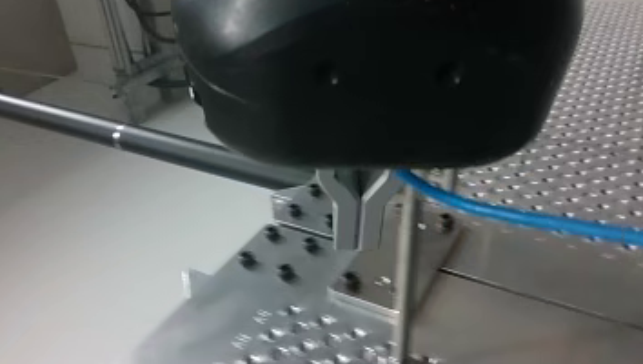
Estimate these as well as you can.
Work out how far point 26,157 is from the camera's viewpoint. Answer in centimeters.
202.1 cm
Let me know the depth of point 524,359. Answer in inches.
10.8 in
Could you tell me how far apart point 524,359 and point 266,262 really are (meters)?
0.160 m
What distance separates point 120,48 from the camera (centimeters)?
209.5 cm
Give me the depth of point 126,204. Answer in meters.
1.731 m
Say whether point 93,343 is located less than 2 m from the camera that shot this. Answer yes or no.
Yes
